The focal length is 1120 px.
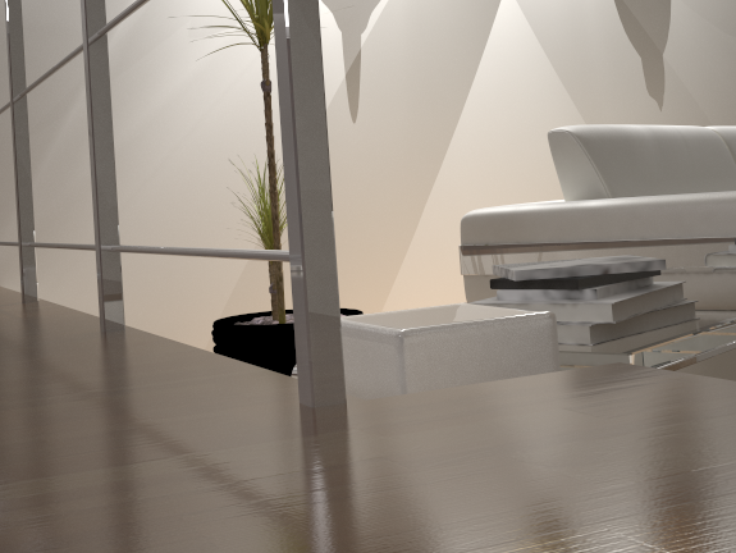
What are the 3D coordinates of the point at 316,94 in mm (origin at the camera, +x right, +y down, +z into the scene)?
(-41, -146, 883)

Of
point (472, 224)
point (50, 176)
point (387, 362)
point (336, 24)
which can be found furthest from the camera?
point (336, 24)

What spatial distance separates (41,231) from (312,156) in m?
2.30

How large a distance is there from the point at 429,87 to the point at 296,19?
8.84 ft

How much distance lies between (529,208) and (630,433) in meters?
1.52

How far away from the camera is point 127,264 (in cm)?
313

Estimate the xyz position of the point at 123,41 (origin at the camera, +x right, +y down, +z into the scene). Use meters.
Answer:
(-0.69, -0.66, 3.10)

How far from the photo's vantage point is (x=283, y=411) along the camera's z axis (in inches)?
34.8

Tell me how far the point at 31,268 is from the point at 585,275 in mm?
1188

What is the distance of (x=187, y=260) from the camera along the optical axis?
3206 mm

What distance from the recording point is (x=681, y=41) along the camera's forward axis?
395cm

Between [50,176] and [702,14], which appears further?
[702,14]

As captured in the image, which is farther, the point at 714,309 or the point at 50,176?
the point at 50,176

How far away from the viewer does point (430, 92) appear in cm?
353

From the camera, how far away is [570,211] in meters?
2.16

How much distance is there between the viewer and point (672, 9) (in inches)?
155

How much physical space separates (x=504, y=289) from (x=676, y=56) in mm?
2616

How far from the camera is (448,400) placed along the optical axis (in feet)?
2.91

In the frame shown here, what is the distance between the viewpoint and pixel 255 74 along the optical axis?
327 cm

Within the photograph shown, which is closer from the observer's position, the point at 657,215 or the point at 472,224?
the point at 657,215

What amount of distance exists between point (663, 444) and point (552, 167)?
10.2 ft

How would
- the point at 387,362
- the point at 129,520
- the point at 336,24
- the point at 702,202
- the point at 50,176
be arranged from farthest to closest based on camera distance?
the point at 336,24, the point at 50,176, the point at 702,202, the point at 387,362, the point at 129,520

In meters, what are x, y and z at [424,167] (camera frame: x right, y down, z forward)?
(0.18, -0.35, 3.53)
